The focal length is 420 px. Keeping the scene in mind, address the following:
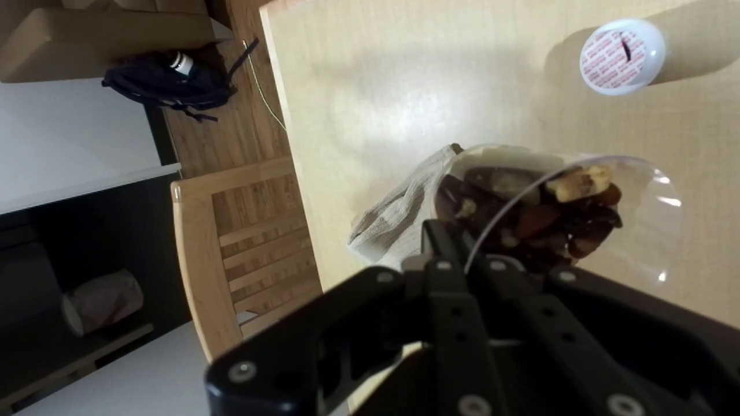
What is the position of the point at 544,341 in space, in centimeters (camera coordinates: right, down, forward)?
(3.6, 2.8, 8.9)

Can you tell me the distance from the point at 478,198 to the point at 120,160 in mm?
2544

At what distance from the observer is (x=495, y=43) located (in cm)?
40.2

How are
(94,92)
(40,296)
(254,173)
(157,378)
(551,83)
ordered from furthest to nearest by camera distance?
(40,296), (94,92), (157,378), (254,173), (551,83)

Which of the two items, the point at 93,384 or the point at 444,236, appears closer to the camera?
the point at 444,236

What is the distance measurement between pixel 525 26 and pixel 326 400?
38.3cm

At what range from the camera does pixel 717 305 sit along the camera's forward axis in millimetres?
352

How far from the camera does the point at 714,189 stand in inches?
12.96

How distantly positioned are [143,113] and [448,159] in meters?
2.390

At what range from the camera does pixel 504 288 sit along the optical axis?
11.6cm

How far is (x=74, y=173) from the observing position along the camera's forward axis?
6.943ft

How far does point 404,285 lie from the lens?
0.124 meters

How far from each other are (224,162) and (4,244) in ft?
9.090

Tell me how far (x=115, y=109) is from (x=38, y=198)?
57.3cm

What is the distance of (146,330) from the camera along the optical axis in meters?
3.639

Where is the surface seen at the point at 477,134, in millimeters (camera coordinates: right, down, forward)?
(108, -77, 440)

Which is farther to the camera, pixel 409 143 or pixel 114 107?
pixel 114 107

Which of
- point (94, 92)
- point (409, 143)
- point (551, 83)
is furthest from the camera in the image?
point (94, 92)

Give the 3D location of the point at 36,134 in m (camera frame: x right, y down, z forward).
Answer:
(-1.571, -0.345, 1.985)

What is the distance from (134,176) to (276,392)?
2.611 metres

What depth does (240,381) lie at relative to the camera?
0.083 metres

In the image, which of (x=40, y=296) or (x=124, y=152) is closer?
(x=124, y=152)

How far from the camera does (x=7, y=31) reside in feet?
5.515
